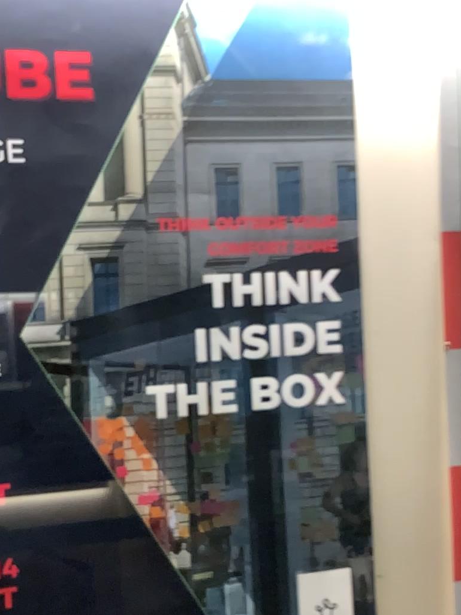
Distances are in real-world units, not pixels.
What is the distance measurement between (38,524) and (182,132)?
0.62 metres

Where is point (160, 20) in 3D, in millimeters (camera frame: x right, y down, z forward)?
(-104, -419, 1453)

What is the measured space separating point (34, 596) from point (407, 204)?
85cm

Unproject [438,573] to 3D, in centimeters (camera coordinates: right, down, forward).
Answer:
(35, 45, 161)

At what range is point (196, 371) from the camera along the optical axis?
4.82 feet

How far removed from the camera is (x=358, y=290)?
157cm

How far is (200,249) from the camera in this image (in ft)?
4.82

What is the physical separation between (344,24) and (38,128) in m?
0.52

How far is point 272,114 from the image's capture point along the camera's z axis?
59.8 inches

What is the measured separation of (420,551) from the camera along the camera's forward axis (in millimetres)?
1603

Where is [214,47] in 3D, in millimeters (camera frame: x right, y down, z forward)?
(-26, -387, 1485)

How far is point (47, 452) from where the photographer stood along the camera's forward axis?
1.39m

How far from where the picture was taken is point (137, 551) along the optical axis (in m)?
1.43

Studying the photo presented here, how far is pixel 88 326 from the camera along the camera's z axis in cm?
141

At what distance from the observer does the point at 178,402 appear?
1.46 metres
